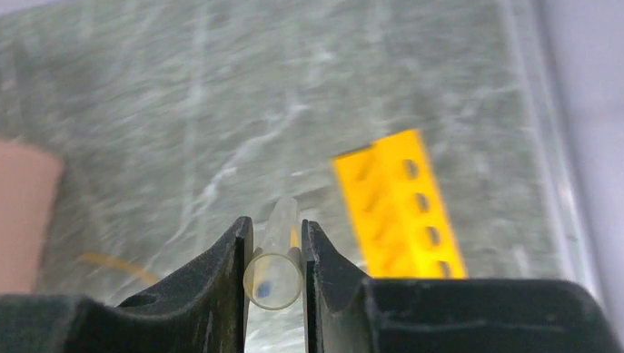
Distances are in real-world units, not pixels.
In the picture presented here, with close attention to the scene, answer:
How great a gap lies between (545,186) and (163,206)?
1.426 feet

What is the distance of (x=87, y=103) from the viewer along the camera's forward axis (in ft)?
1.537

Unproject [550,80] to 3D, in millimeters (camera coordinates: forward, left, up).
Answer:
(463, -274, 110)

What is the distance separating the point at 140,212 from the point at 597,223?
1.726 feet

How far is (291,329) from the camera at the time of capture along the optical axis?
1.459ft

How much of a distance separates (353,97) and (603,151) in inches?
10.62

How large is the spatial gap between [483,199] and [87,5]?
20.75 inches

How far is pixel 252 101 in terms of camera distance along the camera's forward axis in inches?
18.15

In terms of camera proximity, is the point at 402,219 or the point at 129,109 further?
the point at 129,109

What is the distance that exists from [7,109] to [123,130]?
15.7 centimetres

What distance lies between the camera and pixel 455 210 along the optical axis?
0.446 m

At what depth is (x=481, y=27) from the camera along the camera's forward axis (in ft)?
1.495

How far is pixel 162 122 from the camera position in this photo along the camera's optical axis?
1.522ft

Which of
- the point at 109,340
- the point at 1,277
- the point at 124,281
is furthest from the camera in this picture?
the point at 124,281

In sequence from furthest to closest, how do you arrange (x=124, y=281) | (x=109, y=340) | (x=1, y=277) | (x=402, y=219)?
(x=124, y=281) → (x=1, y=277) → (x=402, y=219) → (x=109, y=340)

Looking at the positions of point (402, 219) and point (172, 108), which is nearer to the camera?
point (402, 219)

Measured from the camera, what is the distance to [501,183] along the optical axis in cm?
44.6

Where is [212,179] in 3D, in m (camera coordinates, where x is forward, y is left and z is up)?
(0.458, 0.118, -0.003)

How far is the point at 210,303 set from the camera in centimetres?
7.8

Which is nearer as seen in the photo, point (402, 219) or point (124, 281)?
point (402, 219)

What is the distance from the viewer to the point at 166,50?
1.536 feet

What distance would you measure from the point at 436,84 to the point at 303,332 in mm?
319

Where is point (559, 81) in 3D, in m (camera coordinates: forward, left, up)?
(0.465, -0.285, 0.110)
